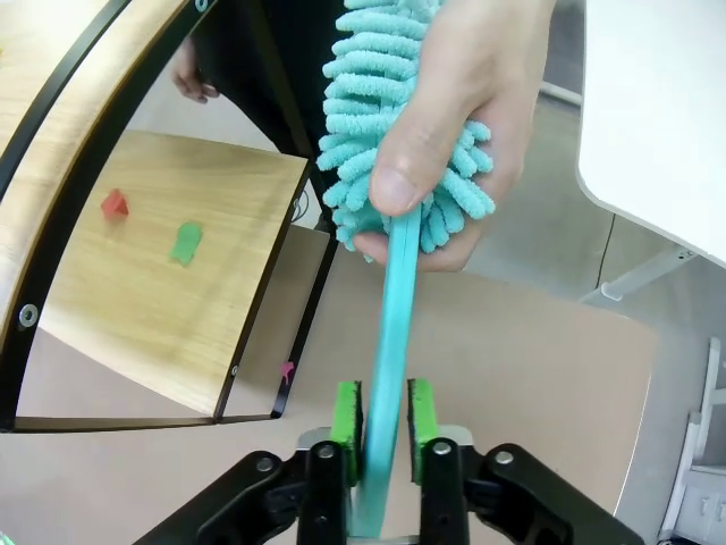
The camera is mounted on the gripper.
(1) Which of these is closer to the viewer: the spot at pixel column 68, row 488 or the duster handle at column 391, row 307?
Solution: duster handle at column 391, row 307
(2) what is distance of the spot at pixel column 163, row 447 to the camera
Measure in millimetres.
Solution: 432
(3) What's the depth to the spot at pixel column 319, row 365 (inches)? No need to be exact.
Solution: 17
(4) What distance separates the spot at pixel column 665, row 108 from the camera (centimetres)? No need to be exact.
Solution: 41
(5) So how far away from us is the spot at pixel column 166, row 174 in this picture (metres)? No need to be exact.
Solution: 0.33
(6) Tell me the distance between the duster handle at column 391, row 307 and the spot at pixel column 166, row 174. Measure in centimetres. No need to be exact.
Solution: 28
